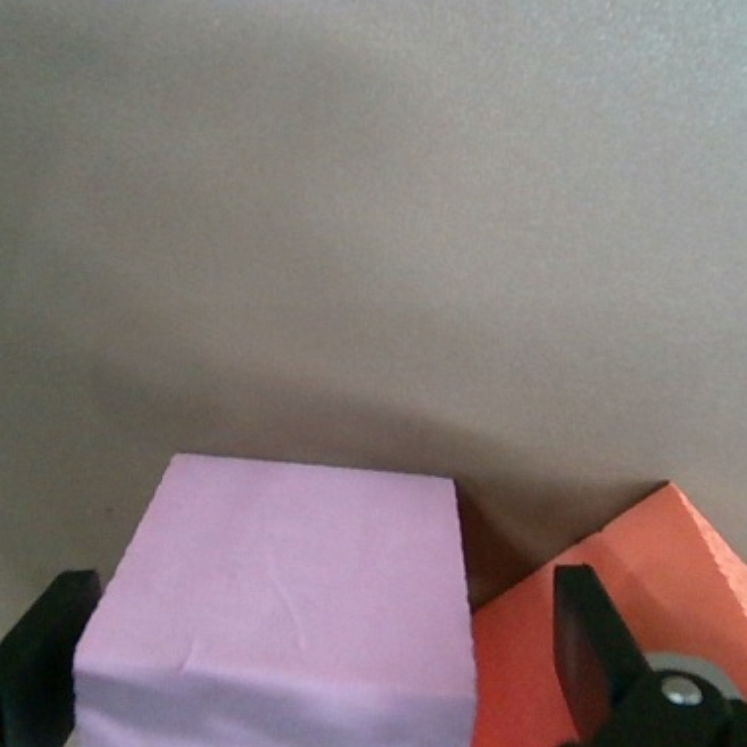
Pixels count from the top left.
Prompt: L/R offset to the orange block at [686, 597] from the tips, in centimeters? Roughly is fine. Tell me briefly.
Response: Probably 7 cm right.

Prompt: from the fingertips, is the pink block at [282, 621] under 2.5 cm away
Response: No

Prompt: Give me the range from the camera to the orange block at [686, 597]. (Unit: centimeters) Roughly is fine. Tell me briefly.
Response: The camera is 14 cm from the orange block at [686, 597].

